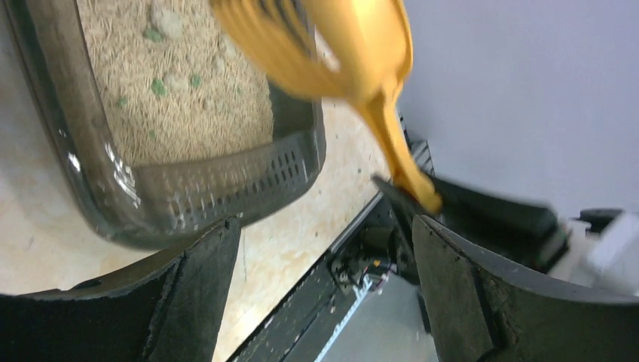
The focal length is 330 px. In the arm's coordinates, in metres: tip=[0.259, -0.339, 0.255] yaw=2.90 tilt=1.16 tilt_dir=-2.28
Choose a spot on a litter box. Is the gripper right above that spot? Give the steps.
Litter box: at (149, 205)
Where the gripper would land: (178, 216)
Gap right in the picture ≈ -0.024 m
Gap up in the picture ≈ 0.009 m
Picture right, in the arm's axes = (cos(yaw), sin(yaw)) = (cos(2.90), sin(2.90)) = (-0.971, 0.239)
Picture up, in the arm's axes = (-sin(yaw), cos(yaw)) = (-0.239, -0.971)
Move = gap right × picture right + gap up × picture up = -0.024 × (-0.971, 0.239) + 0.009 × (-0.239, -0.971) = (0.021, -0.014) m
Goal = tip + move = (0.259, -0.339) + (0.021, -0.014) = (0.280, -0.353) m
Distance to move = √(0.021² + (-0.014)²) = 0.025 m
Lined up (within 0.02 m)? 0.025 ≥ 0.02, so no
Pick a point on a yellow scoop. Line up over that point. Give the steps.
Yellow scoop: at (362, 26)
Where the gripper would land: (178, 216)
Gap right in the picture ≈ -0.018 m (measured parallel to the ground, though from here the point appears right of the landing spot)
Gap up in the picture ≈ 0.073 m
Picture right, in the arm's axes = (cos(yaw), sin(yaw)) = (cos(2.90), sin(2.90)) = (-0.971, 0.239)
Picture up, in the arm's axes = (-sin(yaw), cos(yaw)) = (-0.239, -0.971)
Move = gap right × picture right + gap up × picture up = -0.018 × (-0.971, 0.239) + 0.073 × (-0.239, -0.971) = (0.000, -0.075) m
Goal = tip + move = (0.259, -0.339) + (0.000, -0.075) = (0.259, -0.414) m
Distance to move = √(0.000² + (-0.075)²) = 0.075 m
Lined up to begin with (within 0.02 m)? 0.075 ≥ 0.02, so no
